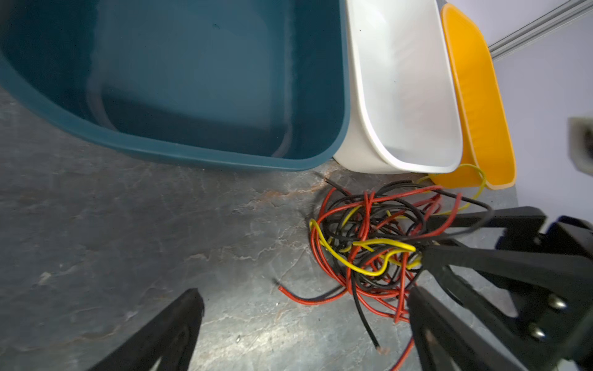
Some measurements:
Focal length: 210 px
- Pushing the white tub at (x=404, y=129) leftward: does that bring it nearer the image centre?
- Yes
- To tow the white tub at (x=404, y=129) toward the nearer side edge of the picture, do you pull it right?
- Yes
